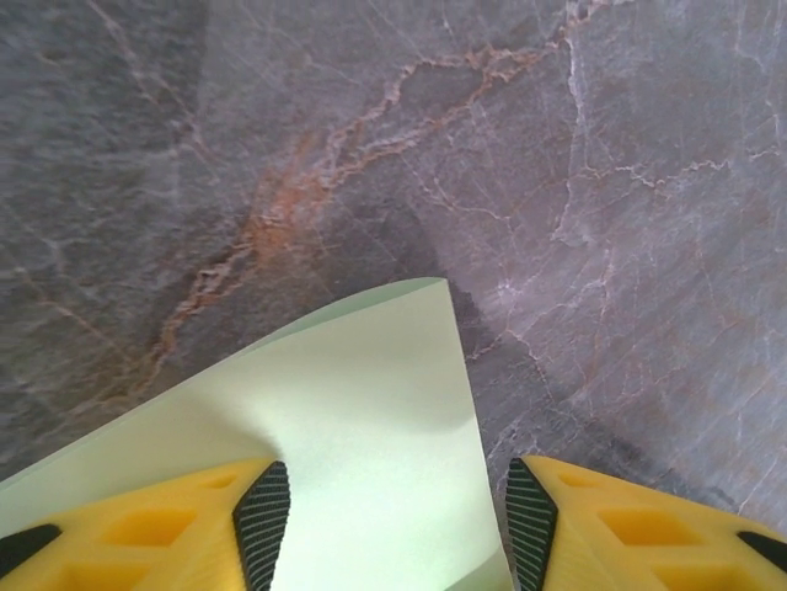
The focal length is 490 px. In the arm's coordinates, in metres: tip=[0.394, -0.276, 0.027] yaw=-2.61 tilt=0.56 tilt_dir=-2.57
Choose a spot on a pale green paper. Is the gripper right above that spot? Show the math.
Pale green paper: at (357, 390)
Where the gripper would land: (369, 447)
Error right in the image: about -0.003 m
Error up in the image: about 0.015 m
Image right, in the arm's axes = (cos(yaw), sin(yaw)) = (cos(-2.61), sin(-2.61)) = (-0.862, -0.507)
Image up, in the arm's axes = (-sin(yaw), cos(yaw)) = (0.507, -0.862)
Move = error right * image right + error up * image up = -0.003 * (-0.862, -0.507) + 0.015 * (0.507, -0.862) = (0.010, -0.011) m
New position = tip + move = (0.394, -0.276) + (0.010, -0.011) = (0.404, -0.287) m
Length of the move = sqrt(0.010^2 + (-0.011)^2) = 0.015 m
Lined up (within 0.02 m)? 0.015 < 0.02, so yes
